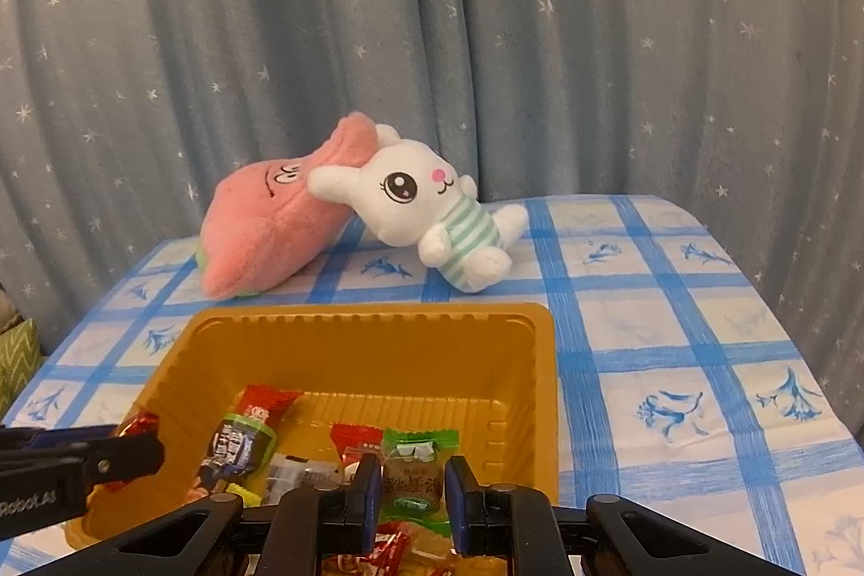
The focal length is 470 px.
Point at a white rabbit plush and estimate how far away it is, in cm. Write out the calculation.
Location: (408, 195)
Edges: (362, 166), (511, 261)
Apparent size = sqrt((511 - 362)**2 + (261 - 166)**2) = 177 px
Real size ~ 15.3 cm
Depth = focal length * real size / apparent size = 470 * 15.3 / 177 = 40.6 cm
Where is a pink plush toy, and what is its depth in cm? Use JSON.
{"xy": [264, 226], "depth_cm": 42.6}
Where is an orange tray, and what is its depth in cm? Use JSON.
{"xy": [471, 368], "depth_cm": 31.9}
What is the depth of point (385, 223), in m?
0.387
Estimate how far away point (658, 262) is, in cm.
44.3
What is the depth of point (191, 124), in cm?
61.3
